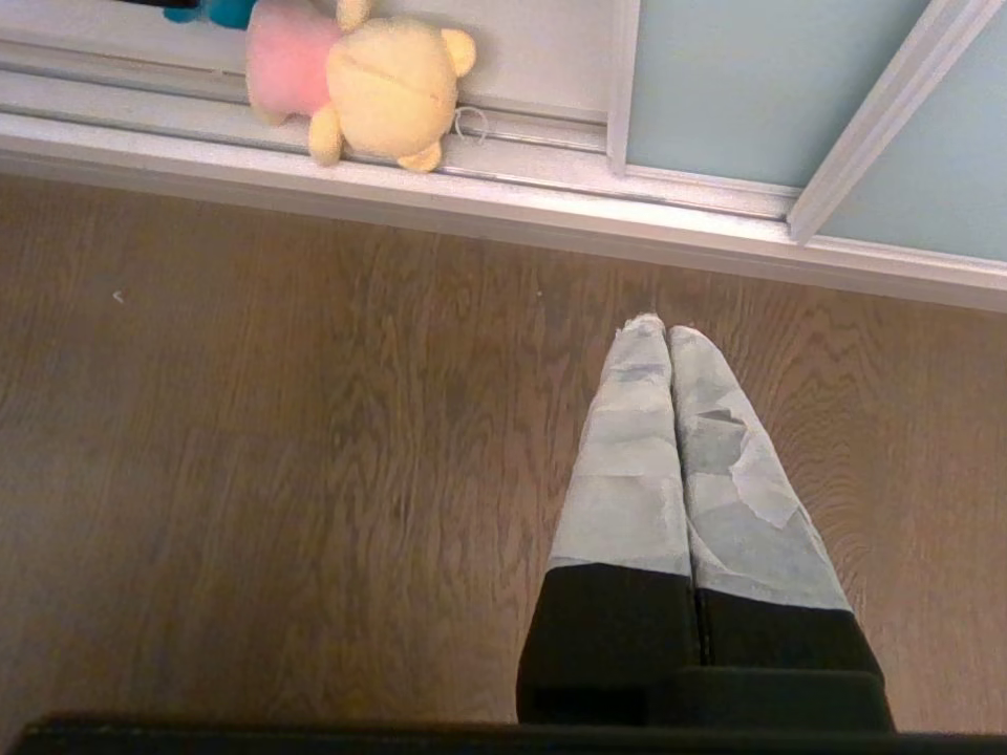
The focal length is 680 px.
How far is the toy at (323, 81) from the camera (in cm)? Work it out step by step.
Physical size ≈ 16.5 cm
Edge pixels: (246, 76), (457, 90)
Size in the image = sqrt((457 - 246)^2 + (90 - 76)^2) = 211 px
Distance from the camera = focal length * physical size / size in the image = 680 * 16.5 / 211 = 53.2 cm
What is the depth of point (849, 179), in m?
0.448
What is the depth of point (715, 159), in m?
0.528
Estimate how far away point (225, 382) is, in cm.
59.7
